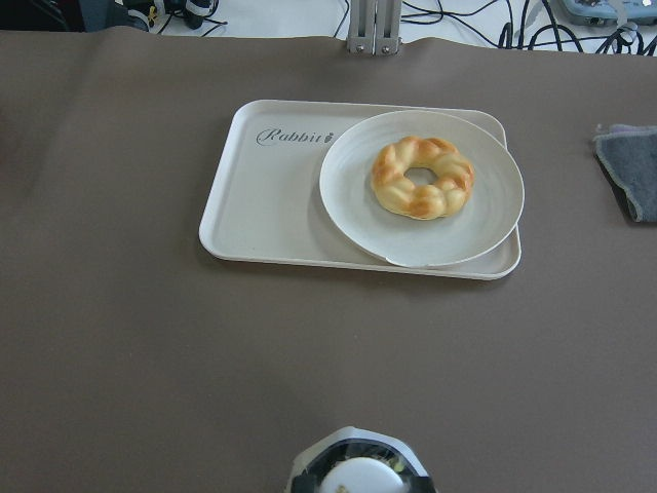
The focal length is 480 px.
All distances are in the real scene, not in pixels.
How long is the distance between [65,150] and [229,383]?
1.143ft

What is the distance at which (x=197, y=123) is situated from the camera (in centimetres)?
56.5

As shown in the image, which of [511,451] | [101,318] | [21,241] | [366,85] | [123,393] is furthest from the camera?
[366,85]

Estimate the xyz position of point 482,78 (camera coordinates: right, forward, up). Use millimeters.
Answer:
(192, 596, 213)

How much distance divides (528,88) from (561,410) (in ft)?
1.278

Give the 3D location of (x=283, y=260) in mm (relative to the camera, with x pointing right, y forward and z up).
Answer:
(-42, 446, -10)

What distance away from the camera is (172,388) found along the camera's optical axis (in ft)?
1.290

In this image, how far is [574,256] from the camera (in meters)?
0.453

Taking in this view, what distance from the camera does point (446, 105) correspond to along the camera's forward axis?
572 millimetres

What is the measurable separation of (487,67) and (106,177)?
0.478 m

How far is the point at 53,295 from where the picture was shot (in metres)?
0.443

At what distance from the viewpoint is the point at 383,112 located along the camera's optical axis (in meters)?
0.560

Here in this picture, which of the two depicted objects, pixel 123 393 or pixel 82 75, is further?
pixel 82 75

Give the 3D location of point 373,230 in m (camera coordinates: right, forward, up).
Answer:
(0.043, 0.469, 0.018)

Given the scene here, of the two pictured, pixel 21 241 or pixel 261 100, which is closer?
pixel 21 241

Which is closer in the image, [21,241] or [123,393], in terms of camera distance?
[123,393]

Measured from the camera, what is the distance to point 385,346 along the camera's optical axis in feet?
1.341

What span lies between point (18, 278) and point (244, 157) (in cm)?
25.2

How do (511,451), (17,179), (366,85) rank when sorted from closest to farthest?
(511,451) < (17,179) < (366,85)

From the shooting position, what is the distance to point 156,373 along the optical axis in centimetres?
40.1

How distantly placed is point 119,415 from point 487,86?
533 mm

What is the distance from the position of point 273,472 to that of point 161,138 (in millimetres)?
386

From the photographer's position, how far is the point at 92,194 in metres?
0.508
